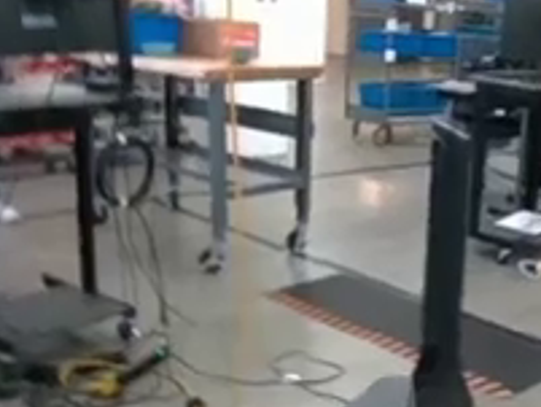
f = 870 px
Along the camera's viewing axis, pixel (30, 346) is 339 cm out.
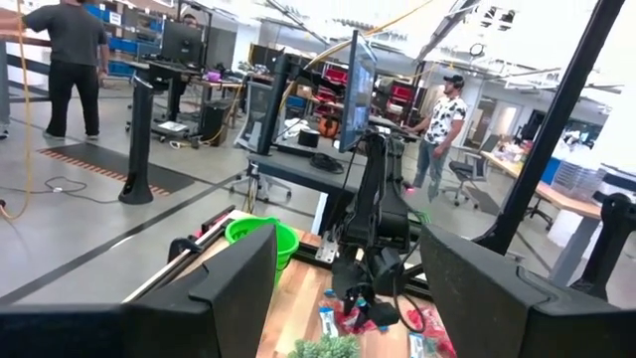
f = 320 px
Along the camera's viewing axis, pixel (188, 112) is 509 cm out.
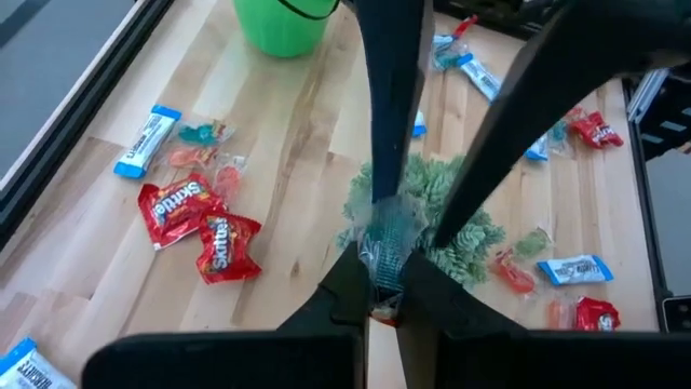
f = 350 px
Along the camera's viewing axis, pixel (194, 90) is 44 cm out.
